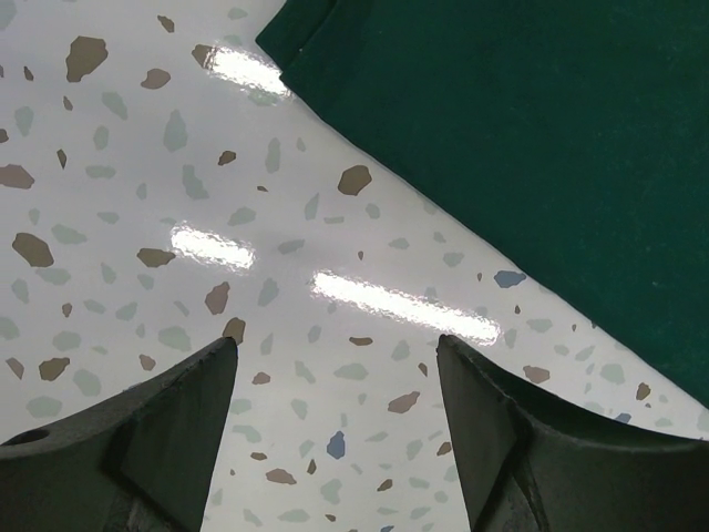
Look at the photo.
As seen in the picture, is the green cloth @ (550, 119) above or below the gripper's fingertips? above
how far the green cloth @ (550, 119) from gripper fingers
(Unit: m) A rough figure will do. around 0.17 m
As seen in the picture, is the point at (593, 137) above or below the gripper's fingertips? above
